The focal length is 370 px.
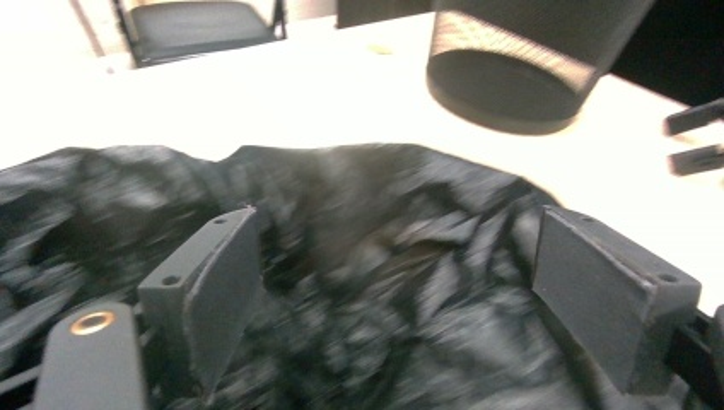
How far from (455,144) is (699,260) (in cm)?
22.3

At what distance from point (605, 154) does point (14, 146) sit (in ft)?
1.872

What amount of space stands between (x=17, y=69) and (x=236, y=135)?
1.342 m

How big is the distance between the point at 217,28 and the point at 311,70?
839mm

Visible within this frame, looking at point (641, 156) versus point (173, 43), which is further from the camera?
point (173, 43)

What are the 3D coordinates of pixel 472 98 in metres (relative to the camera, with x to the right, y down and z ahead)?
(0.124, -0.121, 0.417)

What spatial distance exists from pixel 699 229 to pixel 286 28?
1.161 m

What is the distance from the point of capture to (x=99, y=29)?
1230 millimetres

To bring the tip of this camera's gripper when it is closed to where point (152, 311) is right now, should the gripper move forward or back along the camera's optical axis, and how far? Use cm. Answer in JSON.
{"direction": "back", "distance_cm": 4.9}

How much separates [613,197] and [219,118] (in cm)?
39.2

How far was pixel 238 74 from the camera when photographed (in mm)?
442

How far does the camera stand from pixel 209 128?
358 mm

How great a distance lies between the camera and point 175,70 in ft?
1.426

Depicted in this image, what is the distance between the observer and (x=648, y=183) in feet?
1.217

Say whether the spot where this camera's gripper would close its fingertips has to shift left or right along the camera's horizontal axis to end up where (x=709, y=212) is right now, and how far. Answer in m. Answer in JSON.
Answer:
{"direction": "right", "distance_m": 0.317}

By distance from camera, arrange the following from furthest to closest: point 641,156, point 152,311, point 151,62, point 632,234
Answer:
point 151,62
point 641,156
point 632,234
point 152,311

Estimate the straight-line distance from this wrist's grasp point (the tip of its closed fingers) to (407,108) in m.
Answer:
0.332

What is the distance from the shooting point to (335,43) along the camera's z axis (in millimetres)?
534

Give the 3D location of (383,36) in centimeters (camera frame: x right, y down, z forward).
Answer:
(3.2, -26.1, 57.3)

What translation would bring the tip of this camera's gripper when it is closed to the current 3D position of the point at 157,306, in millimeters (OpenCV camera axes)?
(-45, 10, -49)

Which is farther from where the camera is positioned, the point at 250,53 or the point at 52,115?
the point at 250,53

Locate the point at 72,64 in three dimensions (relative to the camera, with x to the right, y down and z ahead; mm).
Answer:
(-993, -484, 1259)

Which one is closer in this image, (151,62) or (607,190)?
(607,190)

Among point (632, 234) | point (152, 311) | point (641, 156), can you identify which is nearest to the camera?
point (152, 311)

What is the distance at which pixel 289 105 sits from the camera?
0.403m

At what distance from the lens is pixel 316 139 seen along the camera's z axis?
1.184ft

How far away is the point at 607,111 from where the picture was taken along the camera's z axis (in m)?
0.473
